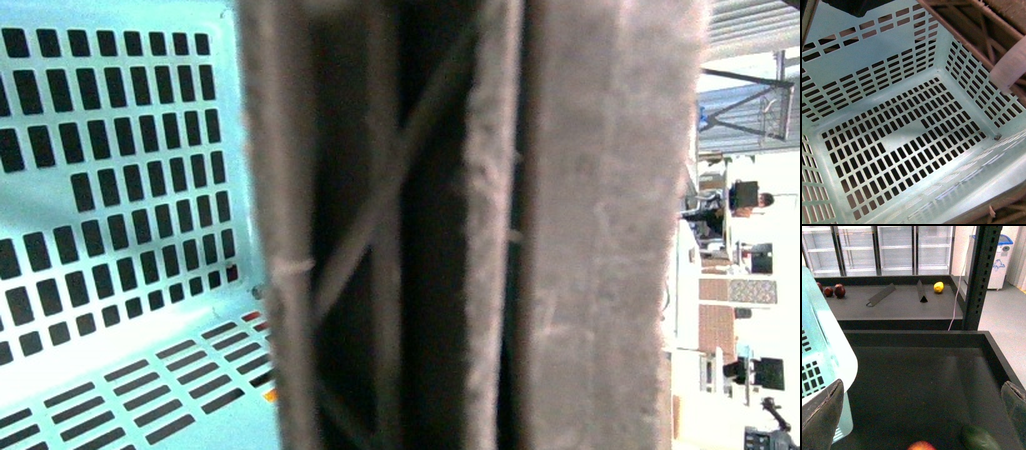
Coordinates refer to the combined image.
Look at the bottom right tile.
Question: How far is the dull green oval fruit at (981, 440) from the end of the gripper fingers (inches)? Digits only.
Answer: 15.9

